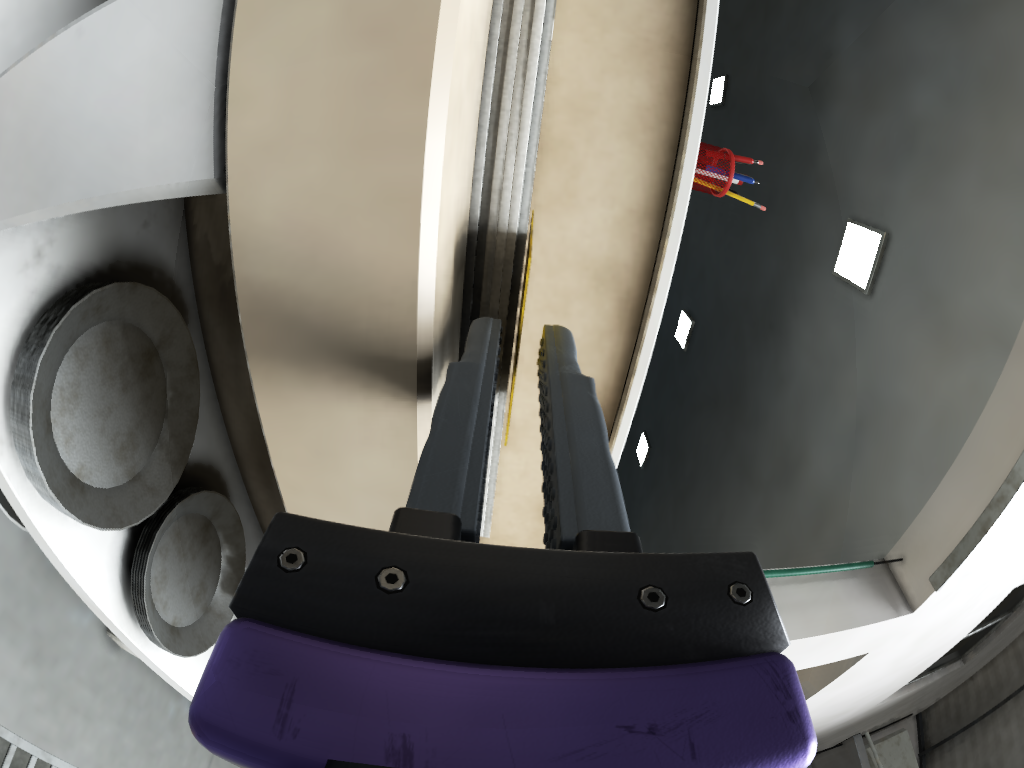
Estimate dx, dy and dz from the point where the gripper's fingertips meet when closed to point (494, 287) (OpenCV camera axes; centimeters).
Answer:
(-1.1, -2.4, 1.3)

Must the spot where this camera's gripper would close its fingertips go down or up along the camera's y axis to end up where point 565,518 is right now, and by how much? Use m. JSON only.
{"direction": "down", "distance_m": 0.043}

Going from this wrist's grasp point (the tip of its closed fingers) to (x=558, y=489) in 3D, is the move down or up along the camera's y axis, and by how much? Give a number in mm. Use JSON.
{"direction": "down", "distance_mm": 38}

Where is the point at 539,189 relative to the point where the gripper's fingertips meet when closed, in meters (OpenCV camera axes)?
(0.031, -0.226, 0.342)

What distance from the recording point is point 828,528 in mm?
1531

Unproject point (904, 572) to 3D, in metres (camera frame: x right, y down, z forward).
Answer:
(1.414, 0.679, 1.024)

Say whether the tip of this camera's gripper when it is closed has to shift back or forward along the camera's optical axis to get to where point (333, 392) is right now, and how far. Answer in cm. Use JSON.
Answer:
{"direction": "back", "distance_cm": 3.1}

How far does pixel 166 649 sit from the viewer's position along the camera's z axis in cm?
44.1

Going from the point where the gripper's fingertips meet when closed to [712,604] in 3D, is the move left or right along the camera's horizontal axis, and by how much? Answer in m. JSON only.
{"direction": "right", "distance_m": 0.026}

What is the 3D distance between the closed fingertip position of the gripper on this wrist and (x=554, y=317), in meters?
0.439

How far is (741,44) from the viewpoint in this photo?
240.2 cm

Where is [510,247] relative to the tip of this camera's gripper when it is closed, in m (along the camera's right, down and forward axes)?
(-0.004, -0.039, 0.004)

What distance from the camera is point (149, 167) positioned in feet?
0.332

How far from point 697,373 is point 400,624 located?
3.589 meters

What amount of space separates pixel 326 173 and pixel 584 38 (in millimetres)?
488

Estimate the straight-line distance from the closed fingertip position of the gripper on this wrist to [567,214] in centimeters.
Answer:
41.3

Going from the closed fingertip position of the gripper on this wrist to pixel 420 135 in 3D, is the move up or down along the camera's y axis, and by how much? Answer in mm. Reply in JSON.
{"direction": "up", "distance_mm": 46}

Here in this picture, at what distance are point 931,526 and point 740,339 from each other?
73.25 inches

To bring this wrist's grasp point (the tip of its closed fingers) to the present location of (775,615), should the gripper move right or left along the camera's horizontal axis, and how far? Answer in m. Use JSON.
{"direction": "right", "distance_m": 0.037}

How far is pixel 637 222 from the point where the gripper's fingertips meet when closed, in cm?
43.3
